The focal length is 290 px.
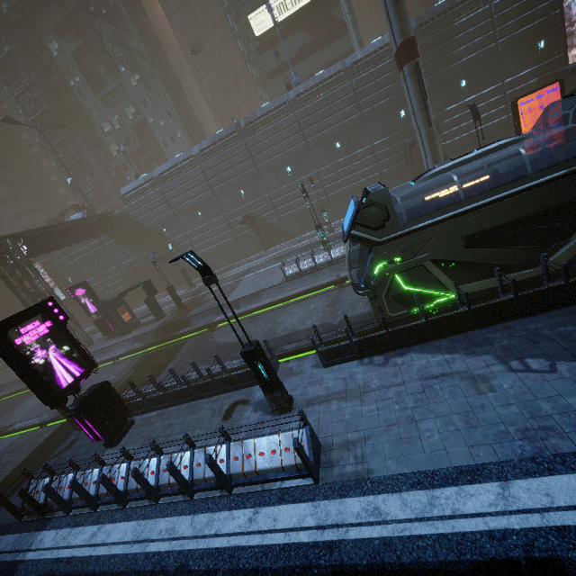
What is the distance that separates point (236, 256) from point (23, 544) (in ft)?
101

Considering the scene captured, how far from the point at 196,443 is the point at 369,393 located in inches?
230

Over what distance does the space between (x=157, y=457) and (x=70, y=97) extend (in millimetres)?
59870

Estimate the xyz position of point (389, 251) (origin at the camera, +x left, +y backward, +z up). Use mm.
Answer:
(-3348, -9523, 1205)

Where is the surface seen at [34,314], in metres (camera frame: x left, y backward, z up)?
(9.03, -10.27, -0.95)

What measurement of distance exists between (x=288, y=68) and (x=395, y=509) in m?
47.3

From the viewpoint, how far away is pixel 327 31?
1401 inches

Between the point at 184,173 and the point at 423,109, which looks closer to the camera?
the point at 423,109

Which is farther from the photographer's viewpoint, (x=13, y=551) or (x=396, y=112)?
(x=396, y=112)

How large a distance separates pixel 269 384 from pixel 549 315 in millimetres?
8071

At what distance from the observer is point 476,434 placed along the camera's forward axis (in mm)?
5988

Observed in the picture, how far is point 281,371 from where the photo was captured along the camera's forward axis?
11.0 meters

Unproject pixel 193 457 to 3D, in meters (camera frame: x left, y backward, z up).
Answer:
(2.60, -7.97, -4.69)

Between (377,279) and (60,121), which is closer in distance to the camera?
(377,279)

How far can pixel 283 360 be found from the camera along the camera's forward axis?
13312mm

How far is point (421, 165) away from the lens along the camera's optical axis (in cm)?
2964

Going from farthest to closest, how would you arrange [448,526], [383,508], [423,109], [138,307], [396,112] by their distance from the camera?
[138,307] → [396,112] → [423,109] → [383,508] → [448,526]

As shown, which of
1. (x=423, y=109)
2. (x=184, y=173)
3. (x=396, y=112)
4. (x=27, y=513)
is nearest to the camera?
(x=27, y=513)

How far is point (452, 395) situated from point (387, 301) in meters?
4.24

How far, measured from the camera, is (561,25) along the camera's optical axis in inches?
944

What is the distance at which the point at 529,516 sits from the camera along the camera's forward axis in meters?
4.56

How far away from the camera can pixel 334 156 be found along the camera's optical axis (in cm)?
3056

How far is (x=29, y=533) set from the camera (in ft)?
29.6
